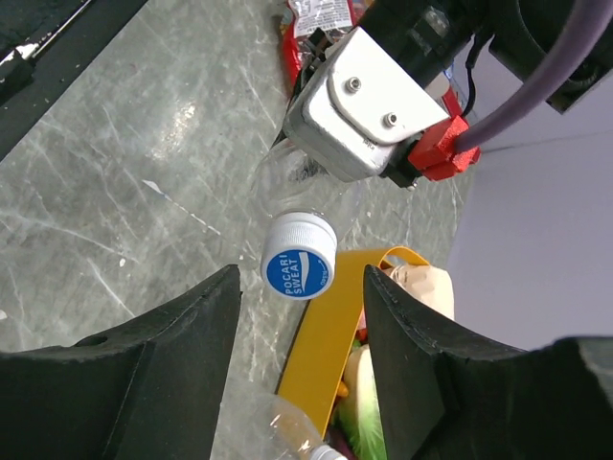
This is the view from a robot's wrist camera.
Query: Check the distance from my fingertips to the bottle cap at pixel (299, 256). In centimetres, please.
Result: 0.9 centimetres
